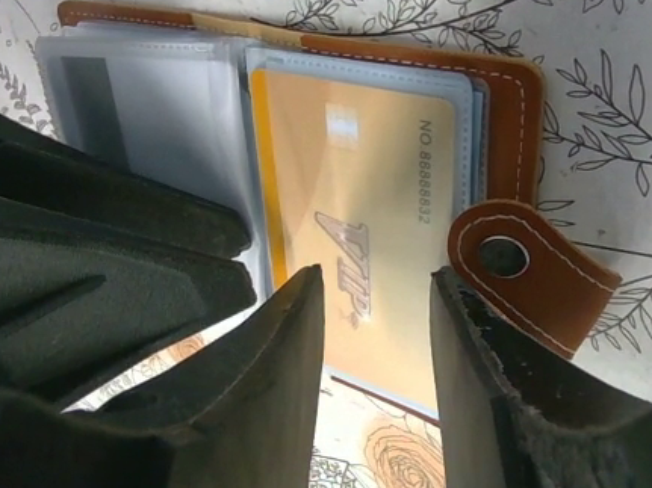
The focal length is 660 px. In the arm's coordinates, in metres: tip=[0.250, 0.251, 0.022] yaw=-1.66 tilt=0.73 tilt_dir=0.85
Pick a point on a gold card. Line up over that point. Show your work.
Gold card: pixel (357, 145)
Spot straight below the gripper: (400, 264)
Gap right in the picture ≈ -0.012 m
Gap up in the picture ≈ 0.028 m
Picture right, in the arm's axes = (cos(yaw), sin(yaw)) = (cos(-1.66), sin(-1.66)) = (-0.089, -0.996)
Picture up, in the arm's axes = (-sin(yaw), cos(yaw)) = (0.996, -0.089)
Move = gap right × picture right + gap up × picture up = -0.012 × (-0.089, -0.996) + 0.028 × (0.996, -0.089) = (0.029, 0.009) m
New position = tip + move = (0.250, 0.251) + (0.029, 0.009) = (0.279, 0.260) m
Distance to move = √(0.029² + 0.009²) = 0.030 m
Lined up before the move (within 0.02 m)? 0.030 ≥ 0.02, so no
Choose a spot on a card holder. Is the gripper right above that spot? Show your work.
Card holder: pixel (518, 262)
Spot straight below the gripper: (400, 264)
Gap right in the picture ≈ 0.028 m
Gap up in the picture ≈ 0.011 m
Picture right, in the arm's axes = (cos(yaw), sin(yaw)) = (cos(-1.66), sin(-1.66)) = (-0.089, -0.996)
Picture up, in the arm's axes = (-sin(yaw), cos(yaw)) = (0.996, -0.089)
Move = gap right × picture right + gap up × picture up = 0.028 × (-0.089, -0.996) + 0.011 × (0.996, -0.089) = (0.008, -0.029) m
New position = tip + move = (0.250, 0.251) + (0.008, -0.029) = (0.258, 0.222) m
Distance to move = √(0.008² + (-0.029)²) = 0.030 m
Lined up (within 0.02 m)? 0.030 ≥ 0.02, so no
